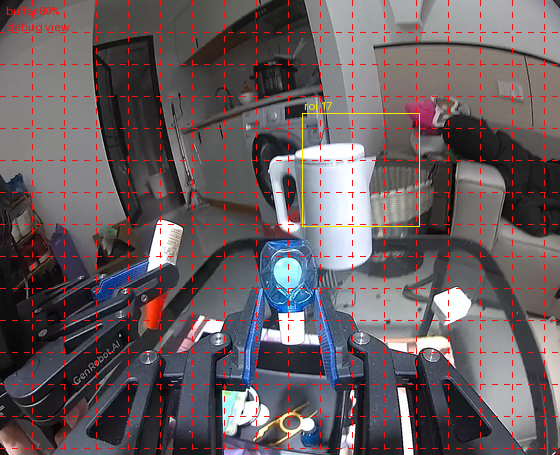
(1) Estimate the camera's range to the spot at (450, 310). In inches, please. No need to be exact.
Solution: 10
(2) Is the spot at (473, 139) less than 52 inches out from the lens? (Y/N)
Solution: Y
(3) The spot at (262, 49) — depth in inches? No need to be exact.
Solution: 66
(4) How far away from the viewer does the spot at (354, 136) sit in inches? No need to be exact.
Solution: 42
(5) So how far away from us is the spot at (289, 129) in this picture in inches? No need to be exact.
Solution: 48
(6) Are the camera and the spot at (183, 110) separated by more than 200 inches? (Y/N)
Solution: N
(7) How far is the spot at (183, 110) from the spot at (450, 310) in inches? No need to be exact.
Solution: 107
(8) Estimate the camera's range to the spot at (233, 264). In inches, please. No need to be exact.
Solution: 22
